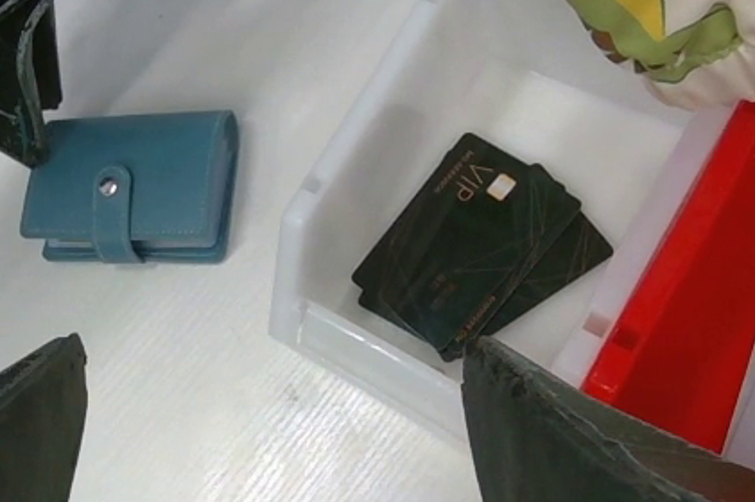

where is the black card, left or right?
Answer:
Right
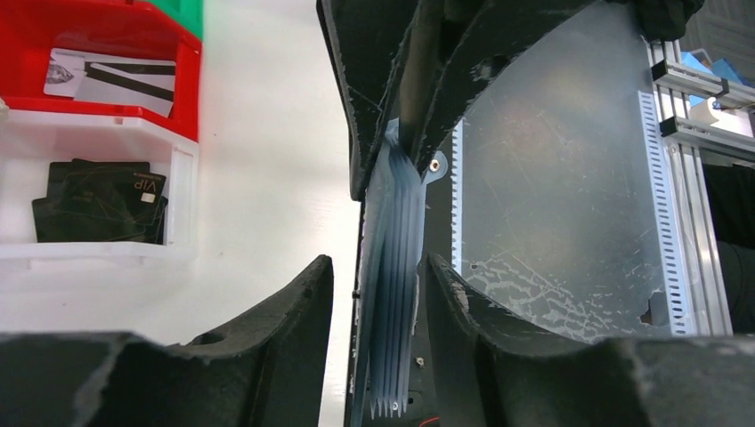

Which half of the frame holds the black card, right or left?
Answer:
Left
